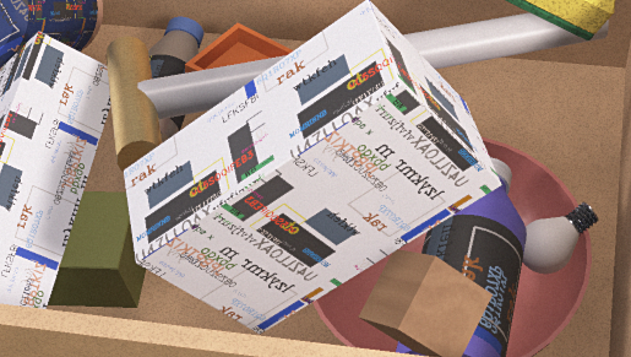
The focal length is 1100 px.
Query: Depth order question: does the spot at pixel (501, 5) come after the spot at pixel (124, 352) going away from the camera? Yes or no?
Result: Yes.
Query: Estimate the distance between the camera and the spot at pixel (533, 195). [centimetres] Number only.
Result: 76.5
Query: I'd like the distance from the camera to the jar @ (0, 3). [centimetres] Number only.
Result: 72.8
Query: Please give distance of the spot at pixel (623, 306) from the jar @ (0, 3). [centimetres] Number only.
Result: 43.9
Query: How much further from the lens than the spot at pixel (324, 227) is the spot at pixel (618, 241)? [centimetres] Number only.
Result: 17.5
